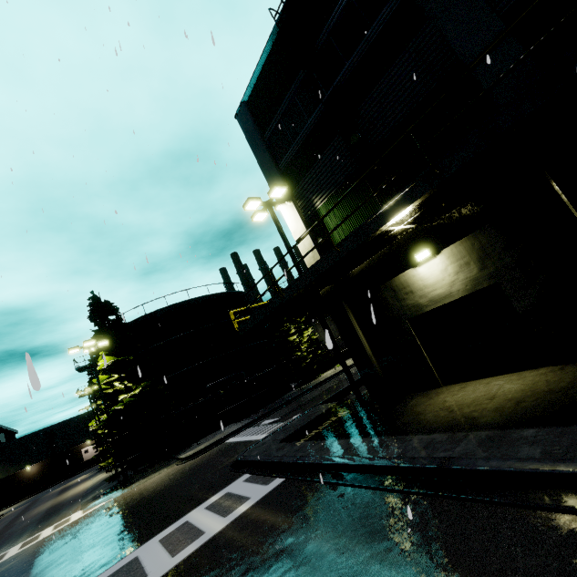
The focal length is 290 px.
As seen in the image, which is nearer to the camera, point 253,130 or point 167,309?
point 253,130

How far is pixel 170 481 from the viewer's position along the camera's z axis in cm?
1517

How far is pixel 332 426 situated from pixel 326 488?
3.93 meters

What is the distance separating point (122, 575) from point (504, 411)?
32.3 feet

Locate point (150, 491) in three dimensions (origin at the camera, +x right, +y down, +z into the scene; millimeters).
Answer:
(-7008, 10327, 14876)

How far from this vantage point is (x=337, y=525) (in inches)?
212

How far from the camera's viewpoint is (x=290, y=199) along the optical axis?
12936mm

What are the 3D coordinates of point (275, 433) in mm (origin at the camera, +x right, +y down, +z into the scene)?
(-602, 6853, 13847)

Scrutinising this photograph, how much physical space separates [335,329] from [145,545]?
32.6 m

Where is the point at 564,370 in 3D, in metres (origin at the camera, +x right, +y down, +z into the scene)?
(6.42, 1.89, 6.76)

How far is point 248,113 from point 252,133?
976mm

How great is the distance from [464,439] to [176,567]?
6810 millimetres

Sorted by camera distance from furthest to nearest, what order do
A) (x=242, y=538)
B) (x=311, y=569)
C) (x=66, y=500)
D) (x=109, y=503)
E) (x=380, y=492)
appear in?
(x=66, y=500), (x=109, y=503), (x=242, y=538), (x=380, y=492), (x=311, y=569)

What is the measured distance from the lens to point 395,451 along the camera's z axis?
6587 millimetres

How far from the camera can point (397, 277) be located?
32.7ft

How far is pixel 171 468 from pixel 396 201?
20809 mm

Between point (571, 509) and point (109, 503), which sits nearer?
point (571, 509)

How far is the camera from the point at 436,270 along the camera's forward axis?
8952 millimetres

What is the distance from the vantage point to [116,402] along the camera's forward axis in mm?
21729

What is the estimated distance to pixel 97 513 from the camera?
15397mm

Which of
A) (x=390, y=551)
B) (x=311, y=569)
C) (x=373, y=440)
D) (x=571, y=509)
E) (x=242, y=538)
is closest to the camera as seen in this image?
(x=571, y=509)

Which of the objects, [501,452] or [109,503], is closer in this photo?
[501,452]

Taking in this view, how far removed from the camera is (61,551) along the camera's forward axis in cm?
1168
